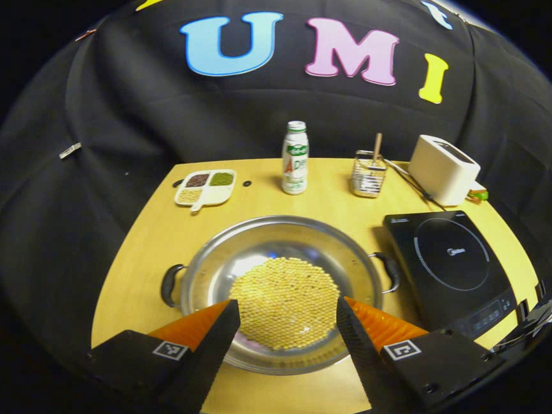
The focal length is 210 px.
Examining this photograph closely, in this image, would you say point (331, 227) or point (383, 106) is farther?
point (383, 106)

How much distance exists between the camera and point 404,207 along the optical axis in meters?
0.452

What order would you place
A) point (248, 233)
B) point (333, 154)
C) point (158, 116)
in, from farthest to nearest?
point (333, 154) → point (158, 116) → point (248, 233)

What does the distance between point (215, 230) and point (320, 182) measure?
32.3cm

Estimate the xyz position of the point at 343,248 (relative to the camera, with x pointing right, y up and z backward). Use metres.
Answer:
(0.106, -0.075, -0.303)

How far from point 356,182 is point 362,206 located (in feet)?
0.244

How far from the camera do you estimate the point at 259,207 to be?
1.578 feet

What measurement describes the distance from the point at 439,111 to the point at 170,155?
1113 mm

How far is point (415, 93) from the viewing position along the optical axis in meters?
0.521

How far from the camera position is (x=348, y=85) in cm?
54.9

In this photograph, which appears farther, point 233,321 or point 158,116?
point 158,116

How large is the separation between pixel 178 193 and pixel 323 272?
42.7 cm

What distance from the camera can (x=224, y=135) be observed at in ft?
2.173

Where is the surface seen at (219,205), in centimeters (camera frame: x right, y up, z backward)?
(-13.8, 0.5, -48.9)

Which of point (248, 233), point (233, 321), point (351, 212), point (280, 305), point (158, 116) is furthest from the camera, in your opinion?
point (158, 116)

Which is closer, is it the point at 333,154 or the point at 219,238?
the point at 219,238

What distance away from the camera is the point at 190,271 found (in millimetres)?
262

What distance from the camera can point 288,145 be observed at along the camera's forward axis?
43.4cm

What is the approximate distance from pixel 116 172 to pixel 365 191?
908 mm

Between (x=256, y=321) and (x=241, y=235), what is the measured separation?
0.160m

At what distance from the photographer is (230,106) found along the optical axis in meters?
0.587

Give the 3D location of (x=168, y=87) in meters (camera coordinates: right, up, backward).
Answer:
(-0.361, 0.448, -0.495)

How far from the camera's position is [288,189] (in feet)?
1.674
